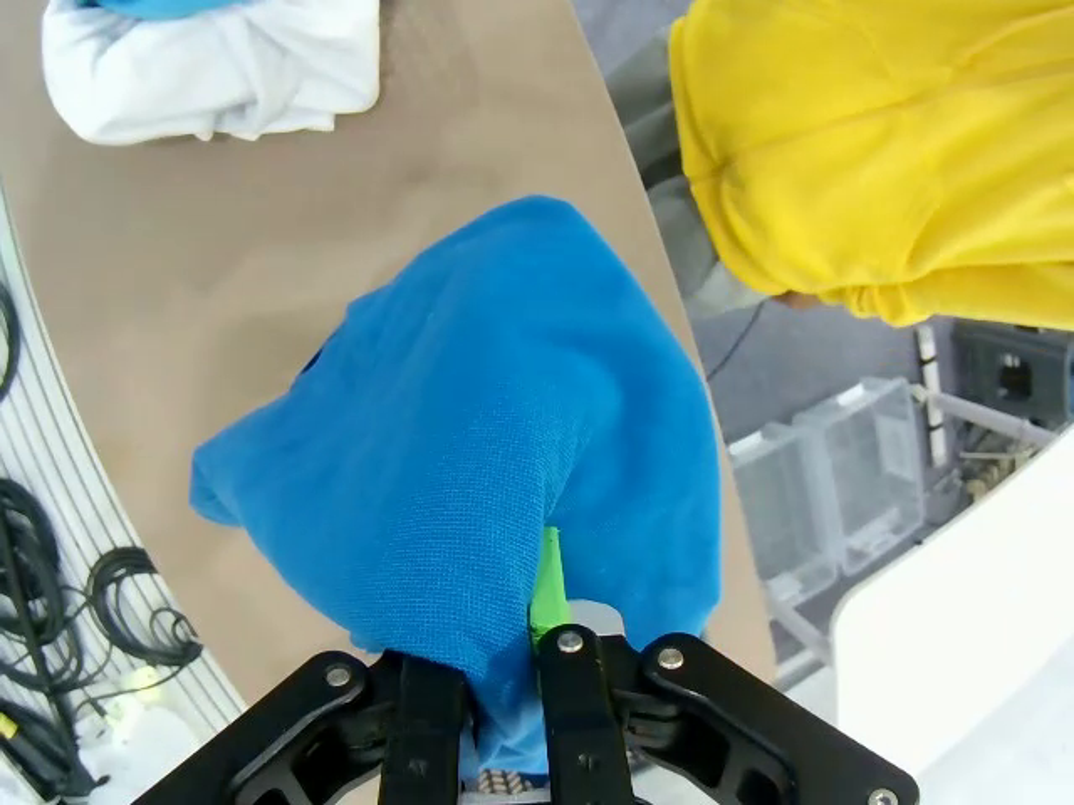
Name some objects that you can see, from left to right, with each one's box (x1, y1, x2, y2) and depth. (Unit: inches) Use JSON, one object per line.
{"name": "black coiled cable", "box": [0, 480, 96, 797], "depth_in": 23.5}
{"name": "white folded cloth", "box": [42, 0, 379, 146], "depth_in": 14.8}
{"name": "black coiled cable", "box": [87, 547, 203, 667], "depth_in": 26.9}
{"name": "clear plastic bin", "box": [728, 423, 839, 605], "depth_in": 68.9}
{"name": "clear plastic bin", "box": [794, 379, 925, 575], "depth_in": 67.8}

